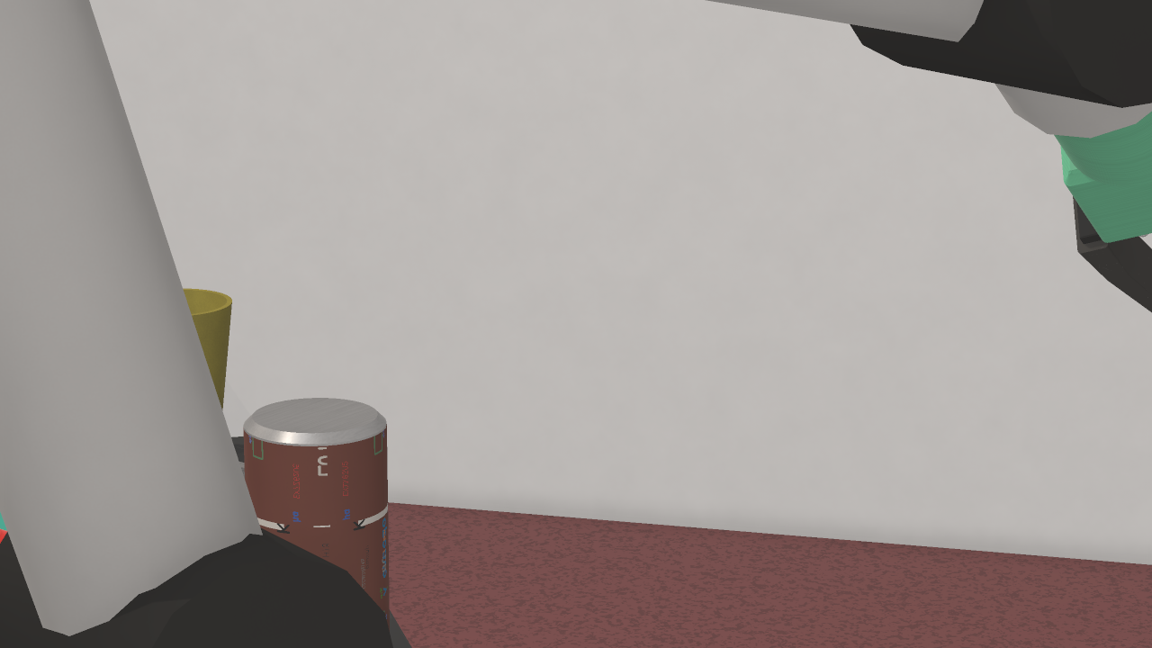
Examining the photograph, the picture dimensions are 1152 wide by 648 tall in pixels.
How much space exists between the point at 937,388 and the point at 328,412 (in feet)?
8.930

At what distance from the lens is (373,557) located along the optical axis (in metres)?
1.323

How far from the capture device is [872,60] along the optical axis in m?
3.889

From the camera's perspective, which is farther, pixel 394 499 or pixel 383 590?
pixel 394 499

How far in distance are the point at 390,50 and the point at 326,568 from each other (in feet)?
10.522

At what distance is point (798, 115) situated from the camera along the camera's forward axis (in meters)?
3.933

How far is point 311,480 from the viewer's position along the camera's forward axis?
1.298 m

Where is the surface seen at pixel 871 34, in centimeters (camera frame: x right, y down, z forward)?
(10.4, -10.2, 101.0)

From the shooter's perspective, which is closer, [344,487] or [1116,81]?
[1116,81]

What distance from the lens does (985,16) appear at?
948mm

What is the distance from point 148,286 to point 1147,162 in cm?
39.9

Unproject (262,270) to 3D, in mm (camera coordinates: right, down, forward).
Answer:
(-458, -78, 4182)

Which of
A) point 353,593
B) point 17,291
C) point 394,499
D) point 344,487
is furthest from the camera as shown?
point 394,499

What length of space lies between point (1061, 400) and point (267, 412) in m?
2.736

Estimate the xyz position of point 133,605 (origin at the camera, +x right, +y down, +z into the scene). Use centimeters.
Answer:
(-13.4, 8.5, 86.9)

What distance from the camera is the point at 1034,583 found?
153.19 inches

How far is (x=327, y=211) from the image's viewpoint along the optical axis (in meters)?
4.135

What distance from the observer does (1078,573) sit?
3.931 meters

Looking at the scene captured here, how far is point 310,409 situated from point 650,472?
9.168 ft

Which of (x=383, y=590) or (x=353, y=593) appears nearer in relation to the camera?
(x=353, y=593)

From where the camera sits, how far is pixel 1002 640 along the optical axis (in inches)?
144.97

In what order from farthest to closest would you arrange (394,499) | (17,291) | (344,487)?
(394,499), (344,487), (17,291)
